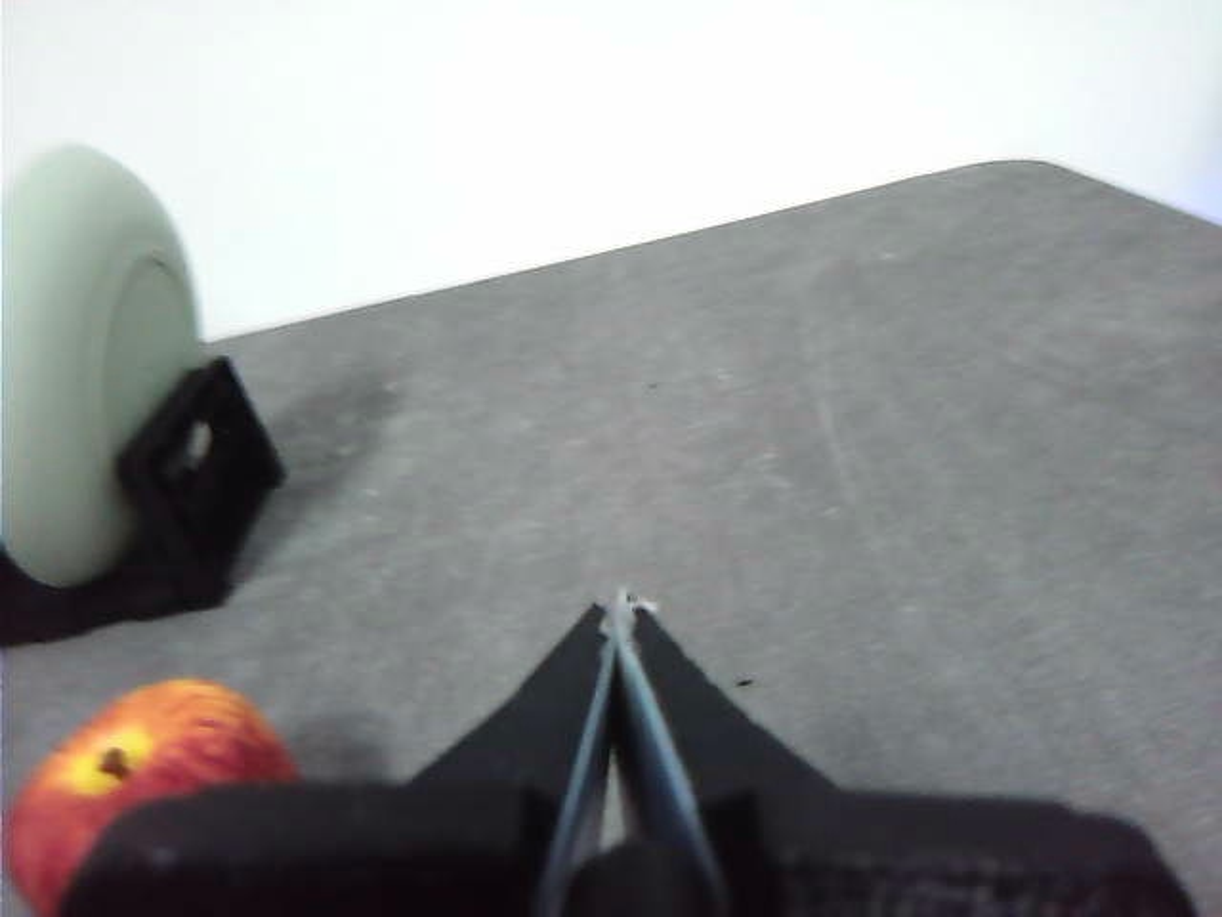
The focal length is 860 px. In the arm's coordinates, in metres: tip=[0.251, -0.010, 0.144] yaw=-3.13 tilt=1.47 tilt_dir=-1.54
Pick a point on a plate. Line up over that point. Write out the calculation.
Plate: pixel (100, 300)
Where the gripper would land: below the picture
Offset right in the picture: about -0.207 m
Offset up in the picture: about 0.223 m
Picture right, in the arm's axes = (cos(yaw), sin(yaw)) = (cos(-3.13), sin(-3.13)) = (-1.000, -0.012)
Picture up, in the arm's axes = (-sin(yaw), cos(yaw)) = (0.012, -1.000)
Move = offset right * picture right + offset up * picture up = -0.207 * (-1.000, -0.012) + 0.223 * (0.012, -1.000) = (0.210, -0.221) m
Target = tip + move = (0.251, -0.010) + (0.210, -0.221) = (0.461, -0.231) m
Length of the move = sqrt(0.210^2 + (-0.221)^2) = 0.305 m
Lined up before moving (within 0.02 m)? 0.305 >= 0.02, so no
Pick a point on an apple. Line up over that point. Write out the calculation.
Apple: pixel (176, 736)
Where the gripper would land: below the picture
Offset right in the picture: about -0.137 m
Offset up in the picture: about 0.067 m
Picture right, in the arm's axes = (cos(yaw), sin(yaw)) = (cos(-3.13), sin(-3.13)) = (-1.000, -0.012)
Picture up, in the arm's axes = (-sin(yaw), cos(yaw)) = (0.012, -1.000)
Move = offset right * picture right + offset up * picture up = -0.137 * (-1.000, -0.012) + 0.067 * (0.012, -1.000) = (0.138, -0.065) m
Target = tip + move = (0.251, -0.010) + (0.138, -0.065) = (0.389, -0.075) m
Length of the move = sqrt(0.138^2 + (-0.065)^2) = 0.153 m
Lined up before moving (within 0.02 m)? 0.153 >= 0.02, so no
